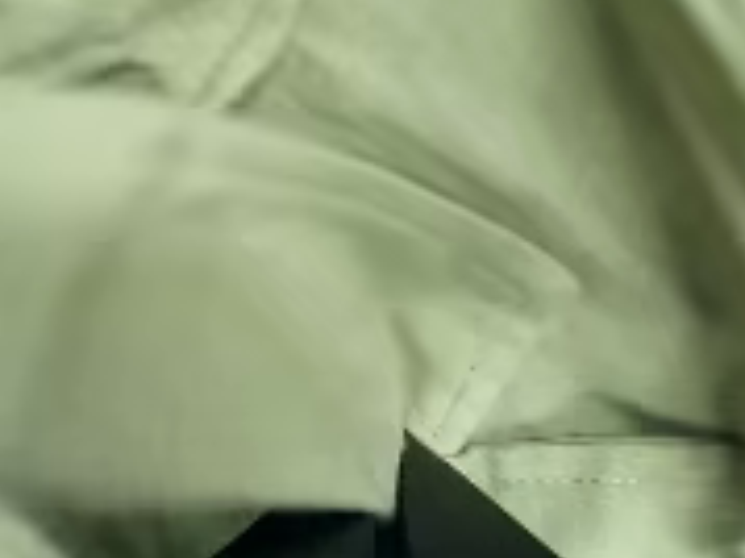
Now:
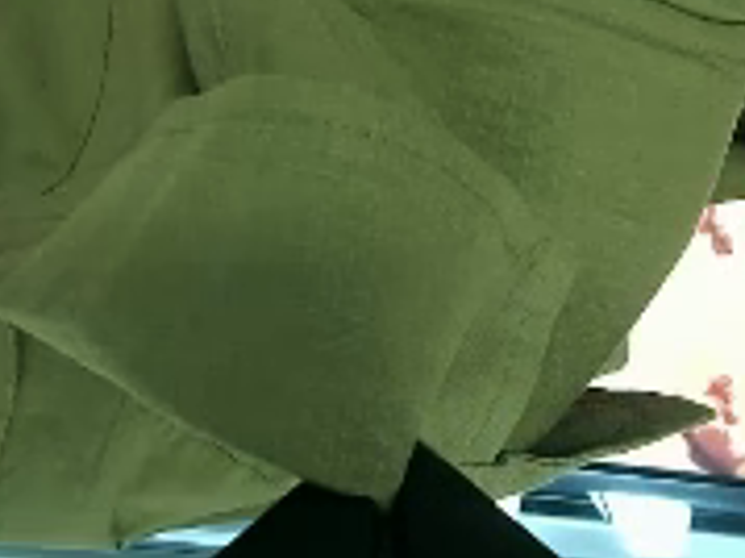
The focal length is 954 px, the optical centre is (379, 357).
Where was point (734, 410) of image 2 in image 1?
out of view
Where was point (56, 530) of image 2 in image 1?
out of view
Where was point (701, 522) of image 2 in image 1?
out of view
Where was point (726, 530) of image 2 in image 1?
out of view
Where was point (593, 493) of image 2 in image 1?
out of view
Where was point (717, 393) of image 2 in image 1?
out of view
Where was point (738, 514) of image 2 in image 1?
out of view
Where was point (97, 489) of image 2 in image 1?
out of view
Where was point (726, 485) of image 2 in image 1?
out of view
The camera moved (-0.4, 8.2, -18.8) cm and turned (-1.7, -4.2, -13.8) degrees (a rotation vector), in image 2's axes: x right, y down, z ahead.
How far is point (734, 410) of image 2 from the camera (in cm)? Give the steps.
Same point in image 1: out of view, so can't triangulate
Depth by eye ≈ 40.4 cm
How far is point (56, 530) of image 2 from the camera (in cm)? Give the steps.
Same point in image 1: out of view, so can't triangulate
Depth by eye ≈ 39.6 cm
